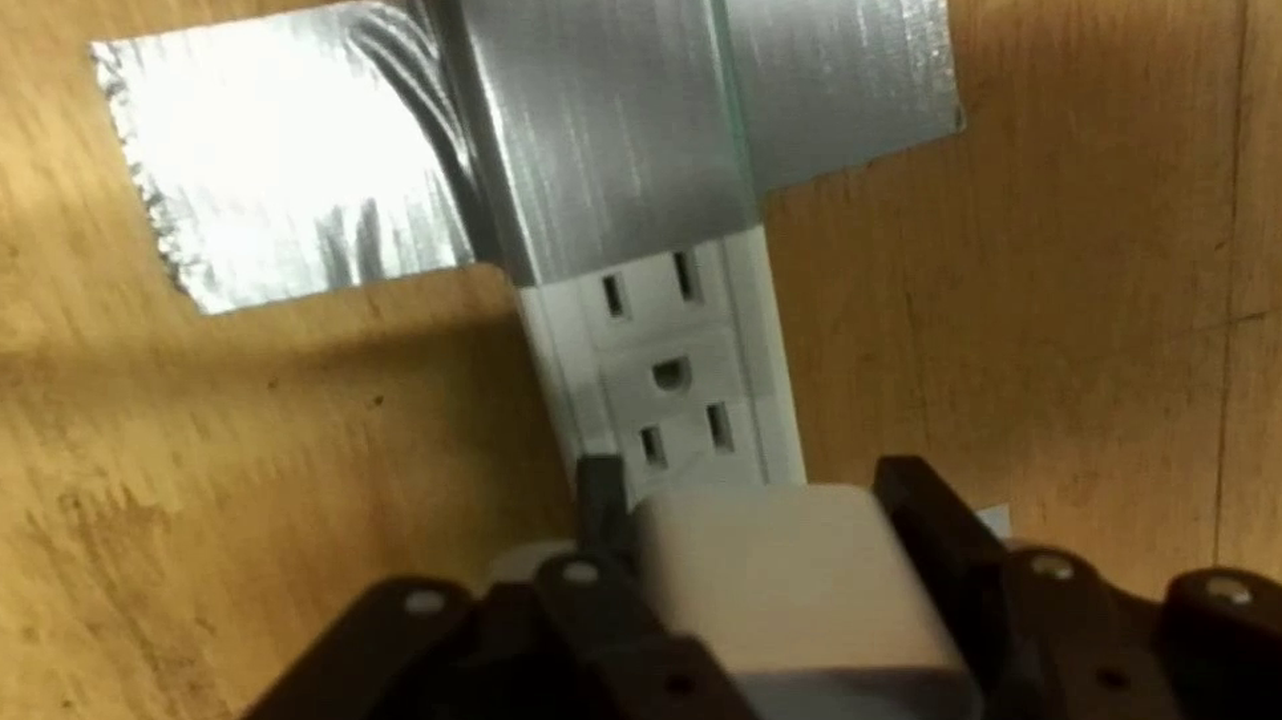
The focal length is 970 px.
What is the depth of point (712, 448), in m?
0.183
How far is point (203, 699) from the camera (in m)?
0.218
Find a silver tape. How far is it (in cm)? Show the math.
Location: (376, 138)
Edges: (132, 170), (955, 95)
Size in the image = √((955 − 132)² + (170 − 95)²) = 826 px
True size ≈ 15.6 cm
Depth = focal length × true size / size in the image = 970 × 15.6 / 826 = 18.3 cm
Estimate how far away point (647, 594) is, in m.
0.143
